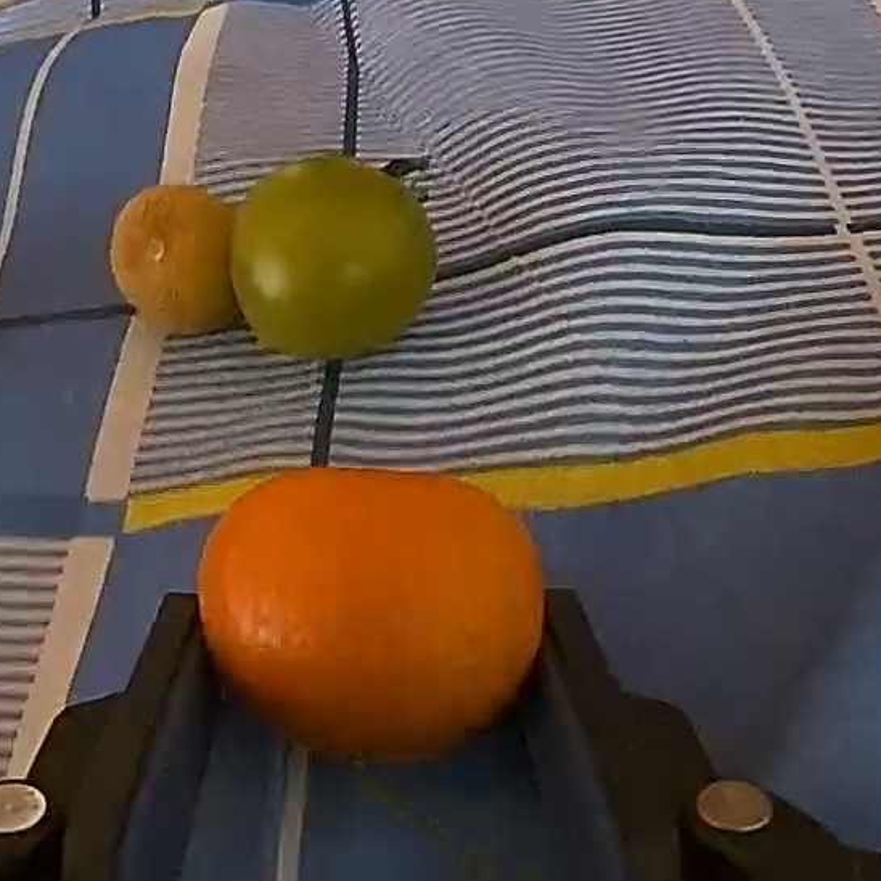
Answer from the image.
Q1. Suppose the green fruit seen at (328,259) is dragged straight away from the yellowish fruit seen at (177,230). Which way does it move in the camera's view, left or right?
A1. right

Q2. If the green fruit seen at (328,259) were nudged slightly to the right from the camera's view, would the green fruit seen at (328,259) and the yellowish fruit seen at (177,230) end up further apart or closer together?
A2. further apart

